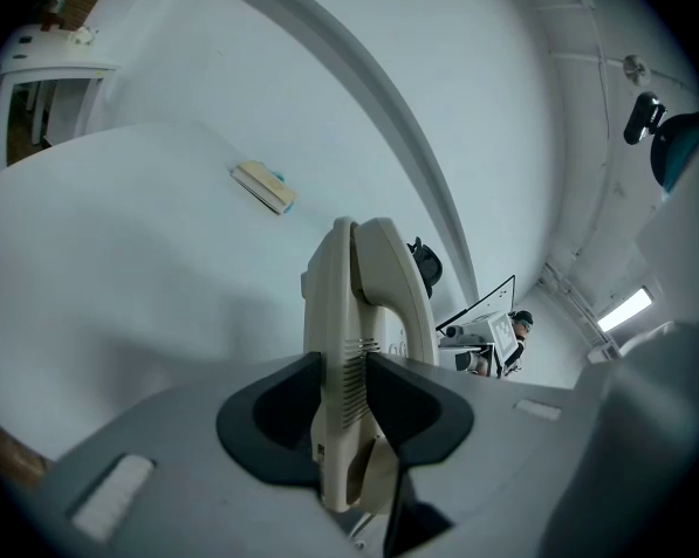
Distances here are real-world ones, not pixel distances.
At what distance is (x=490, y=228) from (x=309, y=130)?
5.470ft

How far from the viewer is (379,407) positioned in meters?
0.08

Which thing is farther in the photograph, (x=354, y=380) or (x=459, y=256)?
(x=459, y=256)

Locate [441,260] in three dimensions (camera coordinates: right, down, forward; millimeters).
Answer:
(959, -189, 1718)

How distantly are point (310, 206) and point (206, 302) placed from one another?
922mm

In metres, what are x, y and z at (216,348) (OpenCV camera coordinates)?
(-0.185, 0.099, 0.202)

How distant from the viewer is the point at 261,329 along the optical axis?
0.29m

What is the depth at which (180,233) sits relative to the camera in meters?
0.24

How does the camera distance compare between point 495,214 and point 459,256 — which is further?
point 459,256

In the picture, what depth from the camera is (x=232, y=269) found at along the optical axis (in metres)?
0.30

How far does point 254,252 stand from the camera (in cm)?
38.6

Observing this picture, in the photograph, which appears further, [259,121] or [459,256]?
[459,256]

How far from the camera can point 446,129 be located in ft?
2.45

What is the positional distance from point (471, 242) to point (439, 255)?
328 millimetres

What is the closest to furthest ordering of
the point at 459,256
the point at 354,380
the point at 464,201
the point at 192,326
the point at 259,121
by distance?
the point at 354,380 < the point at 192,326 < the point at 259,121 < the point at 464,201 < the point at 459,256

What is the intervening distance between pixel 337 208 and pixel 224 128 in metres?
0.80

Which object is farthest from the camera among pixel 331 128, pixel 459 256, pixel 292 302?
pixel 459 256

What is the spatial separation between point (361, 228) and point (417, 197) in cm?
128.8

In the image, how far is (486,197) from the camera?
1.13m

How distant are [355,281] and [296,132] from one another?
3.319 ft

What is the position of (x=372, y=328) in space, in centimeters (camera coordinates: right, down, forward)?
(1.6, 3.4, 11.9)

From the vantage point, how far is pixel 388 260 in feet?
0.38

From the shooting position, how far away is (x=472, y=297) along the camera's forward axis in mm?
2494
